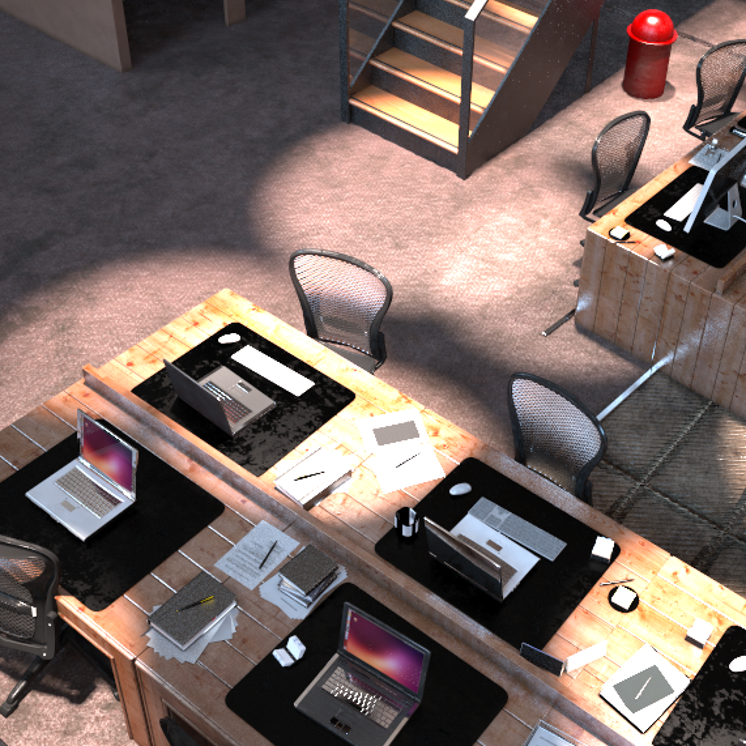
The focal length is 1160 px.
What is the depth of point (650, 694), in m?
4.446
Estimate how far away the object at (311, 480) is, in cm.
516.3
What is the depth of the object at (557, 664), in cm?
452.6
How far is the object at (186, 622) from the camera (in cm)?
452.5
